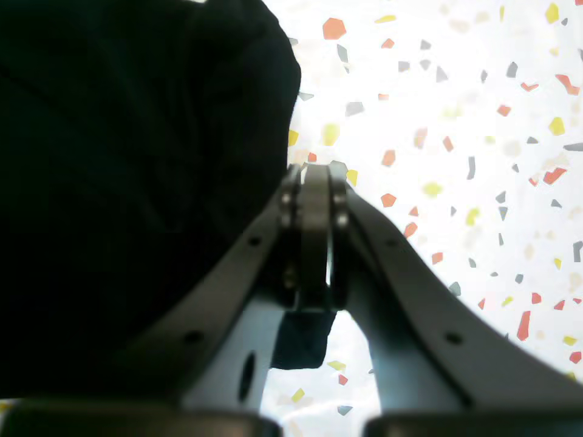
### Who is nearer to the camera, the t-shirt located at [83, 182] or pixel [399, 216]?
the t-shirt located at [83, 182]

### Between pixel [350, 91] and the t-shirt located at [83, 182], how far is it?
14.7 cm

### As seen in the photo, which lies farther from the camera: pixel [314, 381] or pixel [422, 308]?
pixel [314, 381]

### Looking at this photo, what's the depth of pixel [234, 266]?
7.9 cm

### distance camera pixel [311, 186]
10.0 cm

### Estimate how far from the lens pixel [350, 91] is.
19.0 cm

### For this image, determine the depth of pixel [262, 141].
17.2 cm

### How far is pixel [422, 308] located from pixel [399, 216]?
14.5 cm

